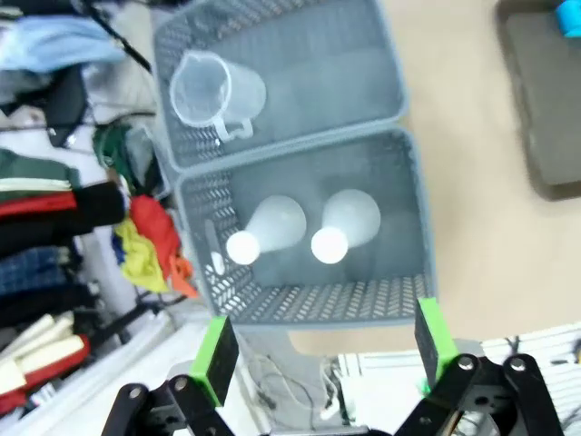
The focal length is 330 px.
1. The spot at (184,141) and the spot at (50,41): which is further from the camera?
spot at (50,41)
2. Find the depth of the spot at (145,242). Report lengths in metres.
1.481
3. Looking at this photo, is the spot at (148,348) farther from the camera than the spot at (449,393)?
Yep.
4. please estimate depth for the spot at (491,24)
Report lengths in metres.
0.339
